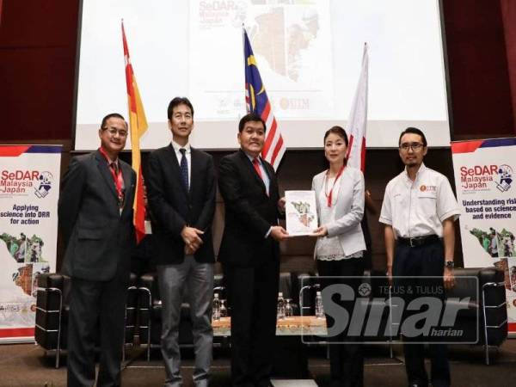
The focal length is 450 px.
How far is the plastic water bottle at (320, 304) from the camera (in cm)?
363.7
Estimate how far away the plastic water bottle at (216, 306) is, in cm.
351.0
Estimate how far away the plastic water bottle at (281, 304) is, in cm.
356.4
